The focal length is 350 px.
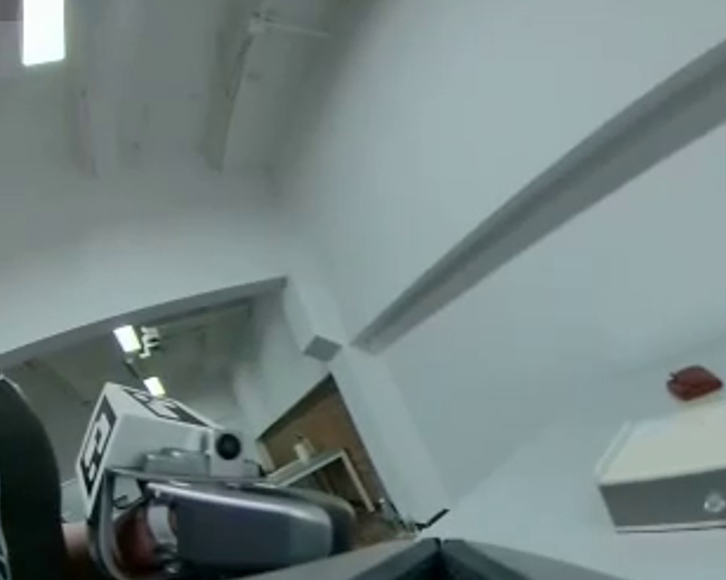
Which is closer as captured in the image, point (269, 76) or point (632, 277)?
point (632, 277)

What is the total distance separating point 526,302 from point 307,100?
1854 millimetres

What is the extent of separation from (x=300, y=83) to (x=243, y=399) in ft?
13.51

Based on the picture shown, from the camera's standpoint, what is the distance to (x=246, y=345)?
4.88 metres

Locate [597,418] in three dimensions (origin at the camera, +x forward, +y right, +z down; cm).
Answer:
(66.0, 53.3, 28.3)

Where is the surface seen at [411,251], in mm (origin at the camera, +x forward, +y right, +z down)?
(1694, 224, -187)

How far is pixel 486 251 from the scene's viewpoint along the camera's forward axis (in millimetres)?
1468

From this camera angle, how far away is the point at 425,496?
82.29 inches

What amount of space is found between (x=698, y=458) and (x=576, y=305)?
1065 millimetres

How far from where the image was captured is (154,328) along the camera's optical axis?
3852mm

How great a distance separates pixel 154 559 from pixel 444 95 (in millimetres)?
1583

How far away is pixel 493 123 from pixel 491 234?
17.40 inches

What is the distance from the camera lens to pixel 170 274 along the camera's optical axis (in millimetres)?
2255

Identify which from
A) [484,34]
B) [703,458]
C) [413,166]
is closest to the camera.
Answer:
[703,458]

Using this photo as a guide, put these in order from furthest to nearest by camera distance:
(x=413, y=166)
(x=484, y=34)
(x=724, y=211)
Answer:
(x=413, y=166) → (x=484, y=34) → (x=724, y=211)

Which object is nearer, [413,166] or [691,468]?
[691,468]

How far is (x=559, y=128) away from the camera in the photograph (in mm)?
997

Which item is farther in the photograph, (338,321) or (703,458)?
(338,321)

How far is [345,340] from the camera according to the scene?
8.071 ft

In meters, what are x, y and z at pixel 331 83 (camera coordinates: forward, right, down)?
(2.001, -0.213, -1.178)

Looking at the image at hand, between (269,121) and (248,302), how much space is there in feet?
8.00

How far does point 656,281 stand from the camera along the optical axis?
2.934 feet

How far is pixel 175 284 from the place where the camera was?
2.24 meters
